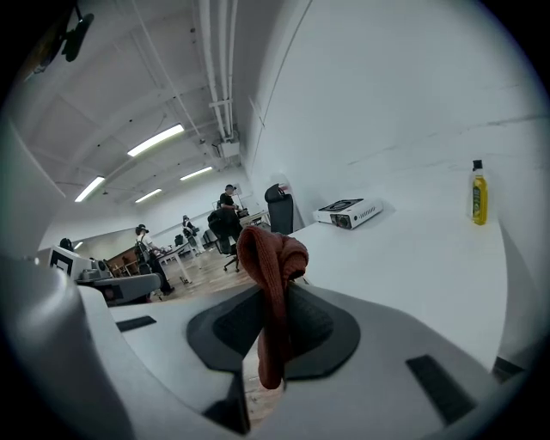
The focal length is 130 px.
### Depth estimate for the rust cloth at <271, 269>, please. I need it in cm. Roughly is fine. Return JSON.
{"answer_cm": 9}

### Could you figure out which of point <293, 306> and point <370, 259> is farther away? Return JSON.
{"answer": "point <370, 259>"}

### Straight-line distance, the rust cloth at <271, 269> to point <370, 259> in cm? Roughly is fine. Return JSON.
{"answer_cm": 40}

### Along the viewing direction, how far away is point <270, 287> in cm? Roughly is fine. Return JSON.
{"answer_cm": 9}

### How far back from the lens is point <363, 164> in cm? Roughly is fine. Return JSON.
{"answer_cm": 64}

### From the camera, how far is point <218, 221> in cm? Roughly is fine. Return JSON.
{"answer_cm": 207}

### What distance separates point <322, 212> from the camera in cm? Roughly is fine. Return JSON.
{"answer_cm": 76}

